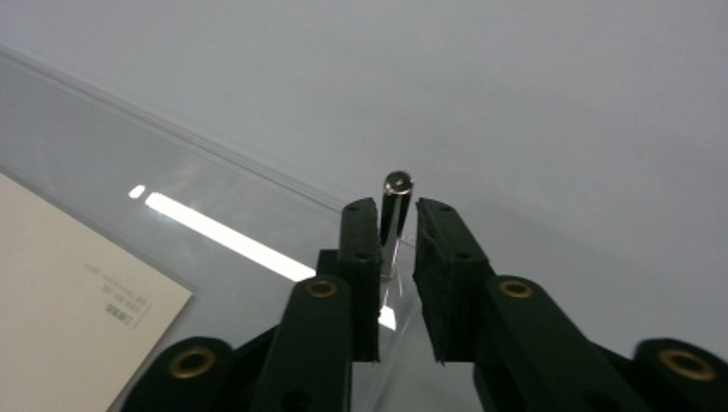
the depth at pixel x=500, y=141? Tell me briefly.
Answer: 15.9 cm, roughly.
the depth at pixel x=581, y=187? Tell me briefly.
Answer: 14.9 cm, roughly.
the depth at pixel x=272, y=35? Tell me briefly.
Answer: 18.7 cm, roughly.
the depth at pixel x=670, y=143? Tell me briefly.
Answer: 15.9 cm, roughly.
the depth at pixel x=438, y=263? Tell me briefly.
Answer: 7.8 cm, roughly.
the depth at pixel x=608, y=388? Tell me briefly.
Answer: 4.7 cm, roughly.
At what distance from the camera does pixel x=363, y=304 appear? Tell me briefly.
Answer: Around 7.2 cm.
